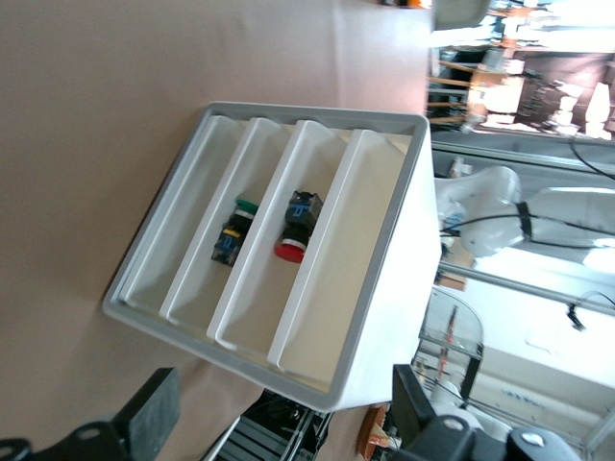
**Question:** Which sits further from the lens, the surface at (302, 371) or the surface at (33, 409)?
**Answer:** the surface at (33, 409)

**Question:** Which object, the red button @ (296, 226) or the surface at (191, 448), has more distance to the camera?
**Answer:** the surface at (191, 448)

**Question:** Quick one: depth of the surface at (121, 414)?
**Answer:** about 11.6 cm

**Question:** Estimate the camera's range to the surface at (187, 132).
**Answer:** about 46.7 cm

